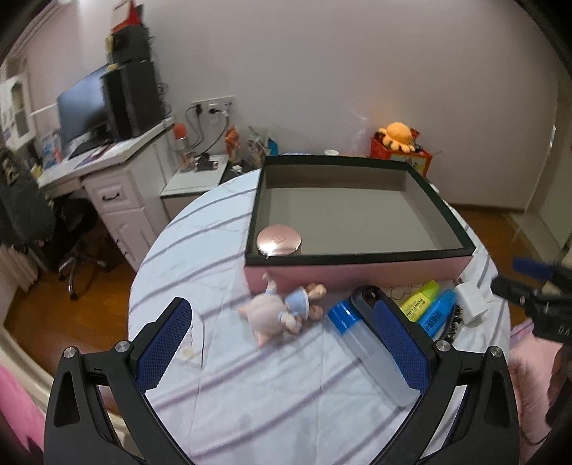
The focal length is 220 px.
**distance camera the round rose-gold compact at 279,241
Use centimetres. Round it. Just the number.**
22

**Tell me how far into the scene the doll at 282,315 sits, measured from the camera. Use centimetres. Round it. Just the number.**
18

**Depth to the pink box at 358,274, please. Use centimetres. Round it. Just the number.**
21

